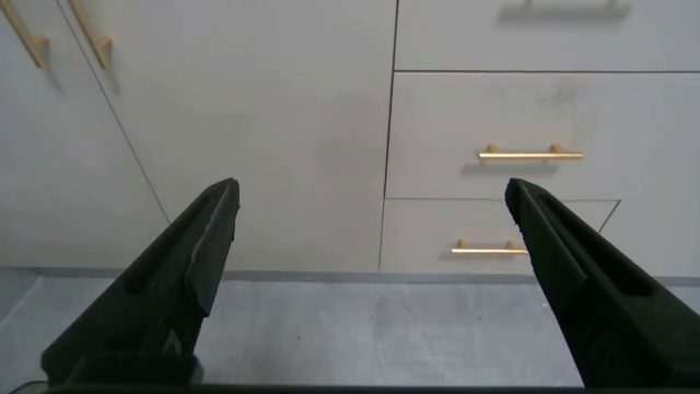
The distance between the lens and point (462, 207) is 0.571 meters.
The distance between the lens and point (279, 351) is 0.721 meters.
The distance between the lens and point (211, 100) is 0.455 meters.
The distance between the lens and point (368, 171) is 0.525 meters.
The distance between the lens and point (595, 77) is 0.424 meters.
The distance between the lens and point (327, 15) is 0.381 meters.
